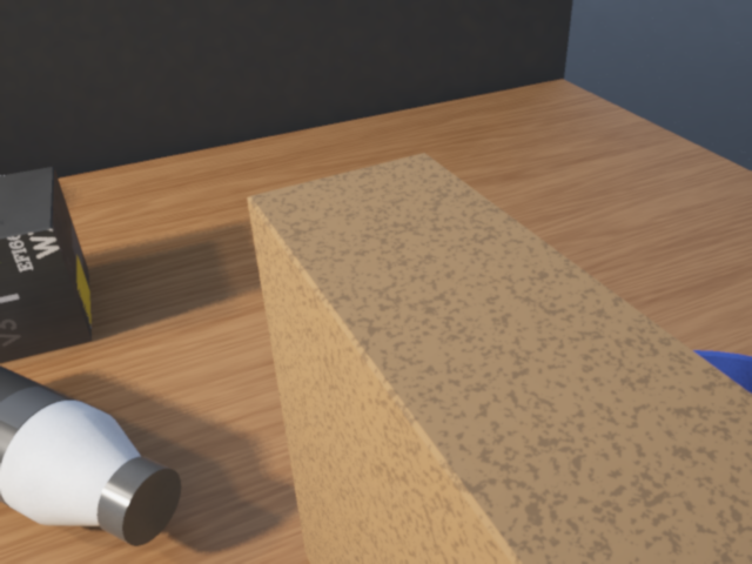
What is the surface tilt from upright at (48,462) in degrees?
52°
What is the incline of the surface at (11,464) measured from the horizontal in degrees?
49°
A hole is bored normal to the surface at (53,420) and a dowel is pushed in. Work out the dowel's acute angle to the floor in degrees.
86°
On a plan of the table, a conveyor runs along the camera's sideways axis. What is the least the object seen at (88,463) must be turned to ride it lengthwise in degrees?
29°
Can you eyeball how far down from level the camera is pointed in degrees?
35°
